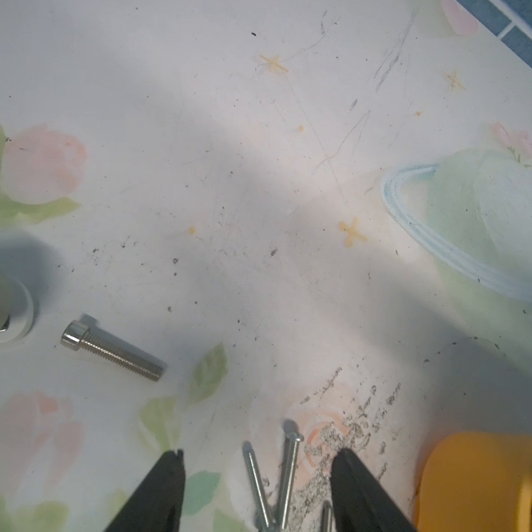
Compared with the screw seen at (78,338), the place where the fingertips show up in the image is lower.
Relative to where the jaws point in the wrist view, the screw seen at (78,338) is 0.5 cm up.
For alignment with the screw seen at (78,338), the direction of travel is left.
